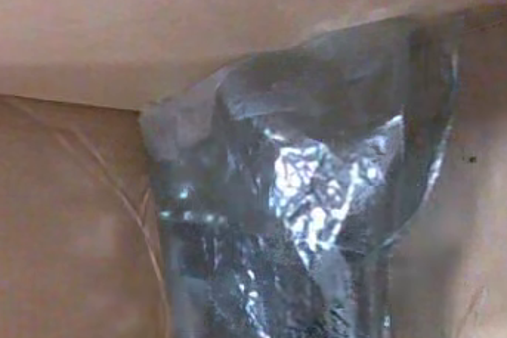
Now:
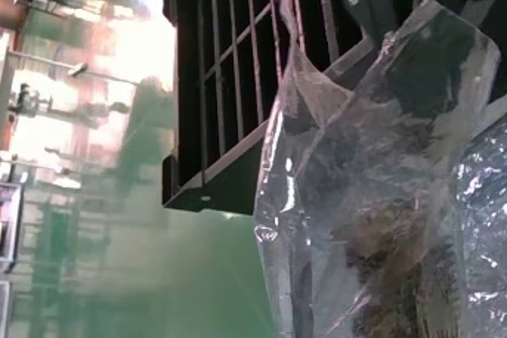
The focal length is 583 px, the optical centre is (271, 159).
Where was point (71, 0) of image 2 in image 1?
out of view
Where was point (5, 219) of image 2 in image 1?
out of view
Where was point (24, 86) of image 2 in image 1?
out of view
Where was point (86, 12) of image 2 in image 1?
out of view
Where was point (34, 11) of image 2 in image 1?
out of view
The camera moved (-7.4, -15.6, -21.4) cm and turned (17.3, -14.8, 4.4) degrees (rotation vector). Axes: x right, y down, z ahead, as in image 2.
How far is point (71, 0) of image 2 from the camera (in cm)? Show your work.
In image 1: out of view, so can't triangulate
Depth by eye ≈ 641.0 cm
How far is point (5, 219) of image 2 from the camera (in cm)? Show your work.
In image 1: out of view, so can't triangulate
Depth by eye ≈ 648.7 cm
